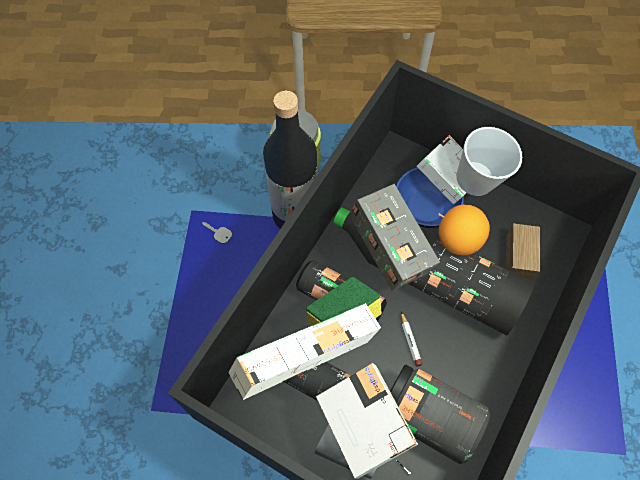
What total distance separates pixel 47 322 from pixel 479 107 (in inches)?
29.21

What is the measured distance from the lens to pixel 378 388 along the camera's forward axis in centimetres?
81.9

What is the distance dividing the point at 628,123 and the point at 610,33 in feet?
1.33

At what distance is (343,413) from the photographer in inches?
32.42

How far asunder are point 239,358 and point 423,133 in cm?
55.4

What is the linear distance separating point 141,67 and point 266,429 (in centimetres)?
174.8

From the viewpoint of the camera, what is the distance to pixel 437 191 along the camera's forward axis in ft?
3.52

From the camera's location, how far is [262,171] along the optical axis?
1104 mm

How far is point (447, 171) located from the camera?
39.59 inches

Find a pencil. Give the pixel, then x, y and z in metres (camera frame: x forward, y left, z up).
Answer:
(411, 341), at (0.958, -0.138, -0.153)

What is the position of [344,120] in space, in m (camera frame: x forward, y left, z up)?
(2.197, -0.085, 0.413)

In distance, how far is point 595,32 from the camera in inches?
93.08

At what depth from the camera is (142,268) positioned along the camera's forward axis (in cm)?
102.6

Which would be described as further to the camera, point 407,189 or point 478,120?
point 407,189

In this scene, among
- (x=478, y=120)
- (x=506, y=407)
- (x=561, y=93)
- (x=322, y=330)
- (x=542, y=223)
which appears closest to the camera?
(x=322, y=330)

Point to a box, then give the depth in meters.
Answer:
[444, 168], 1.006 meters

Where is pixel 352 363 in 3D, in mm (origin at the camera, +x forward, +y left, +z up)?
(954, -49, -185)

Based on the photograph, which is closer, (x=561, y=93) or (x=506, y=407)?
(x=506, y=407)

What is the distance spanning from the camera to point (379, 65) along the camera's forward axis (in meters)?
2.30
